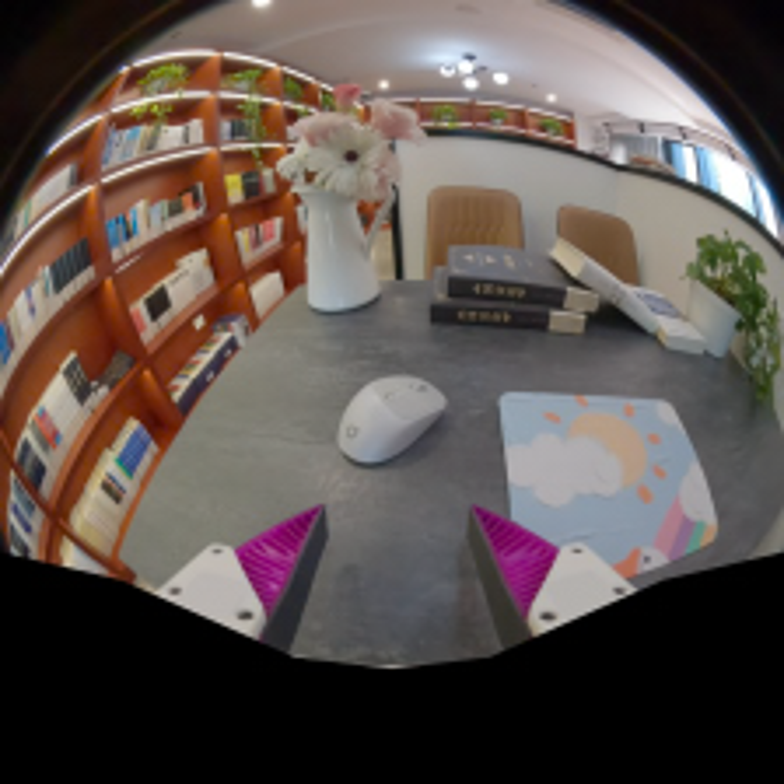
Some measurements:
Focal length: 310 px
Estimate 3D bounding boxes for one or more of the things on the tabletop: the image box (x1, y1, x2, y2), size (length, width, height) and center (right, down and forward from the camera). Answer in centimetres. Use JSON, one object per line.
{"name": "white computer mouse", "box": [336, 374, 448, 466], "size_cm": [9.6, 5.6, 4.0], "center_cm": [-0.1, 2.4, 26.9]}

